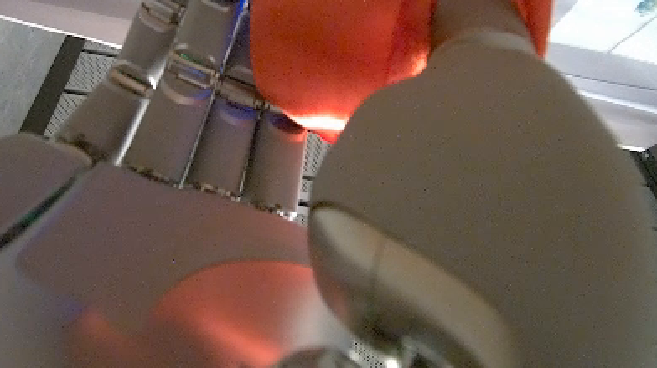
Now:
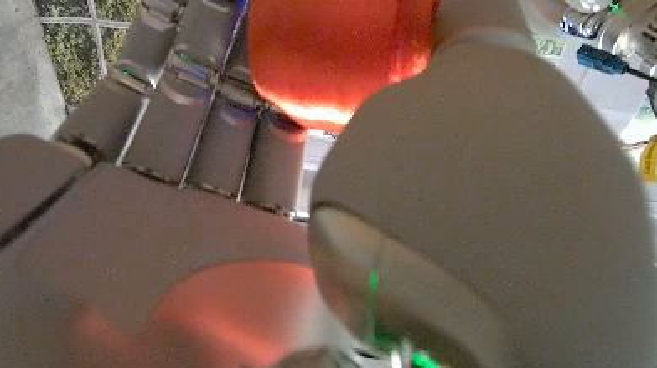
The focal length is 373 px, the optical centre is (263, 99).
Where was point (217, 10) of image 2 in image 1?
moved
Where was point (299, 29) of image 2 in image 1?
moved
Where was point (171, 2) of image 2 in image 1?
moved
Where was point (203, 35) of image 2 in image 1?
moved
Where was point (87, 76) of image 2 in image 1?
out of view
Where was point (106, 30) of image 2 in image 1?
out of view
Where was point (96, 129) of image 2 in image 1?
on the gripper
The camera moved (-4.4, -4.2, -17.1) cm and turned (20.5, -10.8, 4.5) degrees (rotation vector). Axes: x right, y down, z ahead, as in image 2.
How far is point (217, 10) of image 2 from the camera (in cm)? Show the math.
Match in image 1: it moved, so can't triangulate
Depth by eye ≈ 10.5 cm
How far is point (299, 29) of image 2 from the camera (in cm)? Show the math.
Match in image 1: it moved, so can't triangulate
Depth by eye ≈ 9.4 cm
